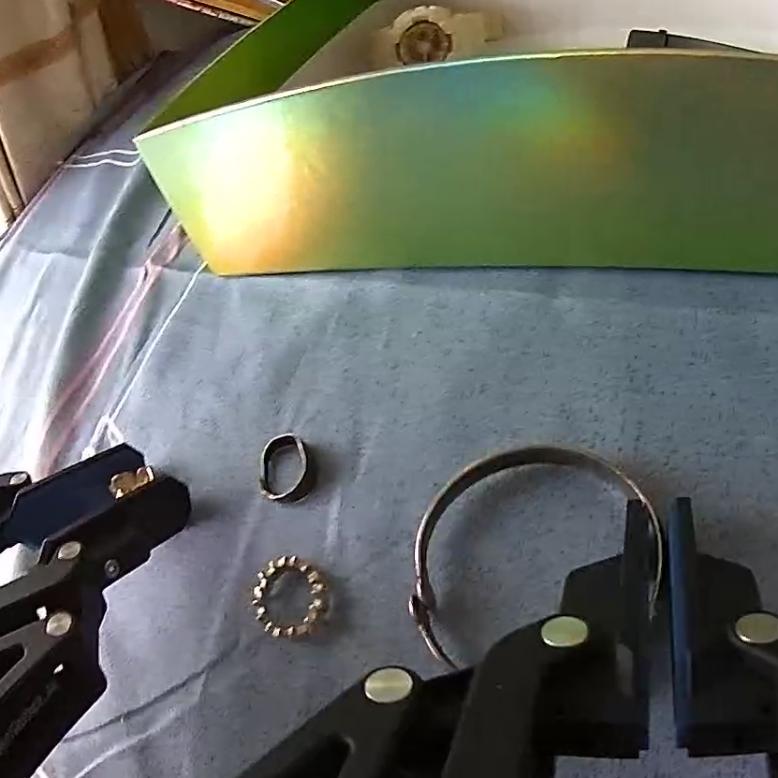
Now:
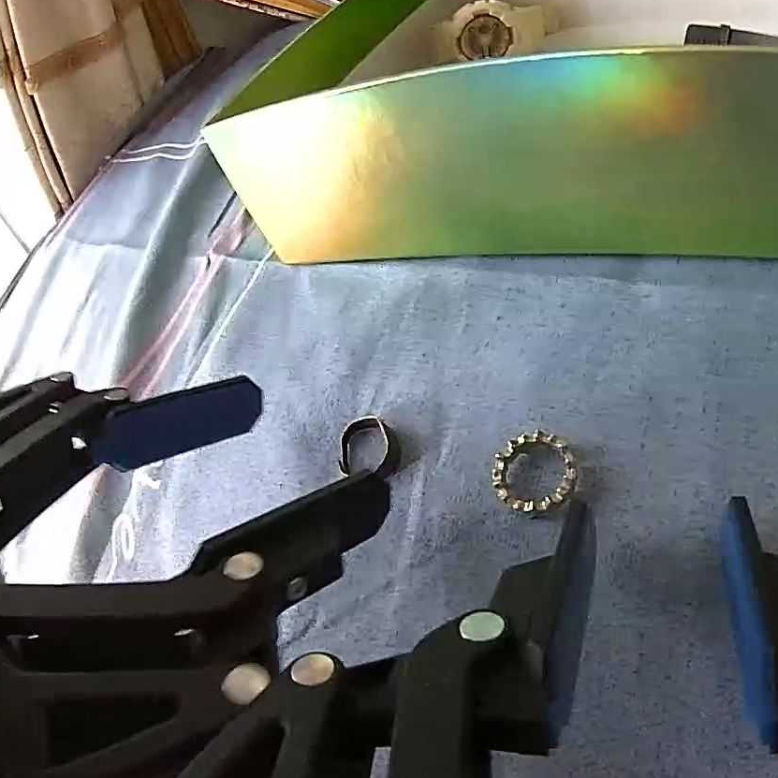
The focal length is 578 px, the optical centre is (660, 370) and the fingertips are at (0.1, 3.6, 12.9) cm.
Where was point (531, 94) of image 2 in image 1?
[463, 101]
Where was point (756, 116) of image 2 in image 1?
[689, 122]
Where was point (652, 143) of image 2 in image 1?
[584, 151]
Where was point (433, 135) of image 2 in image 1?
[364, 144]
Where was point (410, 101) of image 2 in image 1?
[343, 109]
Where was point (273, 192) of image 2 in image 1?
[203, 202]
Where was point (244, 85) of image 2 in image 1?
[180, 92]
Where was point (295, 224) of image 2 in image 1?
[225, 235]
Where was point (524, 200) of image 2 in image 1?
[453, 211]
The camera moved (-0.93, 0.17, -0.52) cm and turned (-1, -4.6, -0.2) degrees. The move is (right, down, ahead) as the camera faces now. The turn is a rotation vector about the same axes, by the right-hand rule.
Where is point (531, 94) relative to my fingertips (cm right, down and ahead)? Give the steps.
Match in image 1: (463, 101)
Lens distortion: too large to triangulate
Depth by eye ~ 13.4 cm
Right of the camera ~ -3.3 cm
Down from the camera ~ -7.1 cm
Offset = (right, down, depth) - fingertips = (-3.3, -7.1, 13.4) - (0.1, 3.6, 12.9) = (-3.4, -10.7, 0.5) cm
If I closed now, would that point be between the fingertips? no
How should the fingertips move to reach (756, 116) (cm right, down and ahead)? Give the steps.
Match in image 1: (689, 122)
Lens distortion: too large to triangulate
Depth by eye ~ 13.5 cm
Right of the camera ~ 2.4 cm
Down from the camera ~ -6.4 cm
Offset = (right, down, depth) - fingertips = (2.4, -6.4, 13.5) - (0.1, 3.6, 12.9) = (2.3, -10.0, 0.6) cm
If I closed now, would that point be between the fingertips? no
